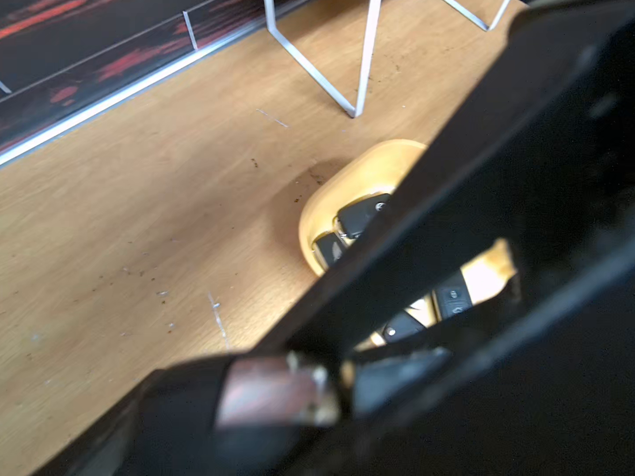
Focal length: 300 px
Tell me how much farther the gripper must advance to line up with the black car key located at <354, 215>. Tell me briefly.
Approximately 194 mm.

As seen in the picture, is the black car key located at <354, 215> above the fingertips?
Yes.

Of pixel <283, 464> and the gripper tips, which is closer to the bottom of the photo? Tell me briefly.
Pixel <283, 464> is nearer the bottom of the photo than the gripper tips.

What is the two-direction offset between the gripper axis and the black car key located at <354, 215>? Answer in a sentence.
In the end effector's frame, pointing the fingers straight at the black car key located at <354, 215> calls for a shift of 43 mm to the right and 43 mm down.

